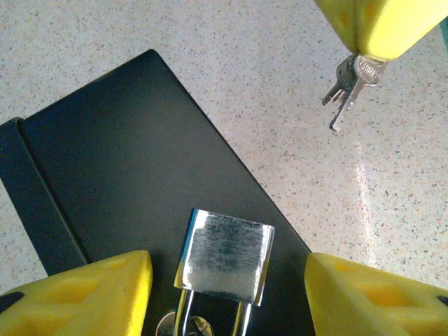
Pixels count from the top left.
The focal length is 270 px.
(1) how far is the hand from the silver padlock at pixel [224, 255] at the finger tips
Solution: 13 millimetres
